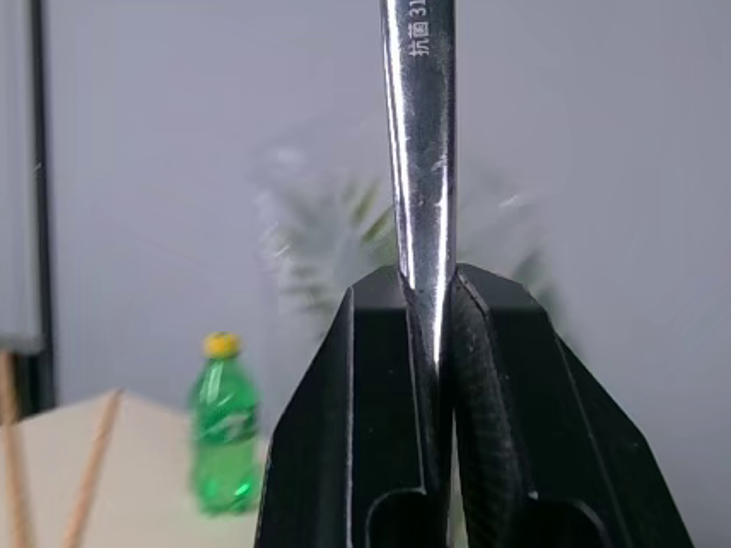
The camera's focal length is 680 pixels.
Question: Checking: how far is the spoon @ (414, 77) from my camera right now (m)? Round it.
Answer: Approximately 0.10 m.

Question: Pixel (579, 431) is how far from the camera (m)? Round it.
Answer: Approximately 0.07 m.

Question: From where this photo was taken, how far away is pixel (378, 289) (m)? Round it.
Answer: Approximately 0.08 m.

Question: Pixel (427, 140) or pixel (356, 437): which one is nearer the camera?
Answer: Pixel (356, 437).

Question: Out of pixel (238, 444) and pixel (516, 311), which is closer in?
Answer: Pixel (516, 311).

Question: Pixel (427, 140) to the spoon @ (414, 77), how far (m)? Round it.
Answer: Approximately 0.01 m.

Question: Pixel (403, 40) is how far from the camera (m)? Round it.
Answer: Approximately 0.10 m.

